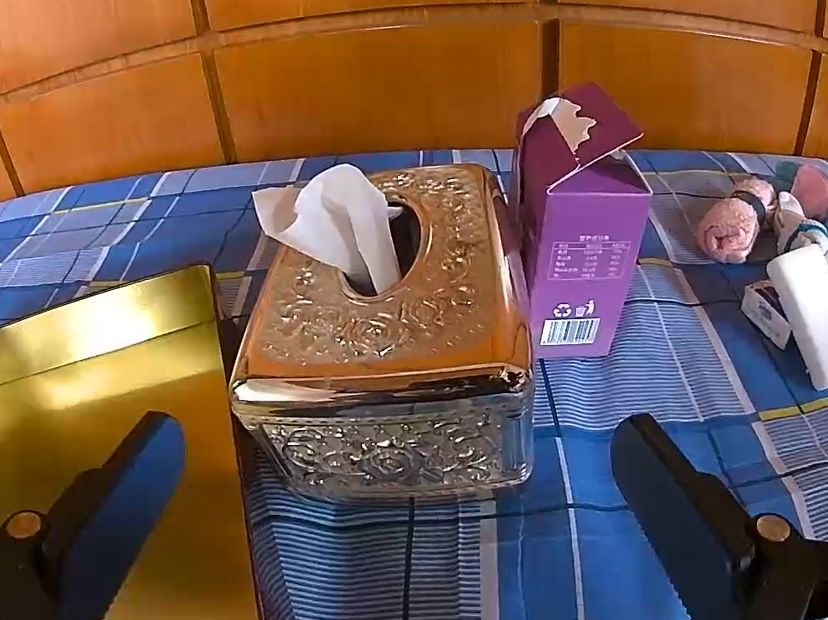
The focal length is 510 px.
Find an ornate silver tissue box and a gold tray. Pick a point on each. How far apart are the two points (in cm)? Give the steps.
Ornate silver tissue box: at (403, 391), depth ≈ 17.3 cm
Gold tray: at (5, 413), depth ≈ 28.9 cm
Gap in the image plane ≈ 30.4 cm
Depth gap = 28.9 - 17.3 = 11.6 cm
Straight-line distance = sqrt(gap in the image plane^2 + depth gap^2) = sqrt(30.4^2 + 11.6^2) = 32.5 cm
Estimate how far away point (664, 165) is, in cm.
50.0
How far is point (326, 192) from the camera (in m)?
0.205
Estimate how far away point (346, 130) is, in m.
0.571
